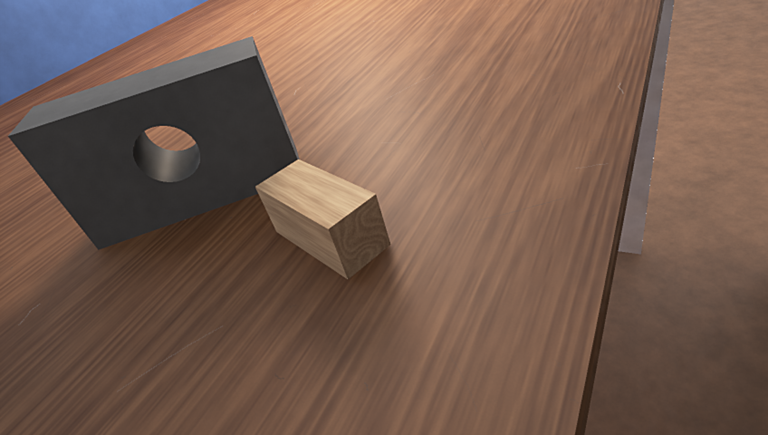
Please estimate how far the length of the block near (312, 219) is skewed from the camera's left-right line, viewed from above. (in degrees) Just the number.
47
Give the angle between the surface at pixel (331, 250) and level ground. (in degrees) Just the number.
90
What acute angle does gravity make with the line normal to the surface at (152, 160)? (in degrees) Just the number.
61
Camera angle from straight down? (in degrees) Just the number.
53
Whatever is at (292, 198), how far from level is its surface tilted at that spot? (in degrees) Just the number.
0
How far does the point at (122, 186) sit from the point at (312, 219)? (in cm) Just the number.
18.9
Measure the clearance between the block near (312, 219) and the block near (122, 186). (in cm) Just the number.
4.8
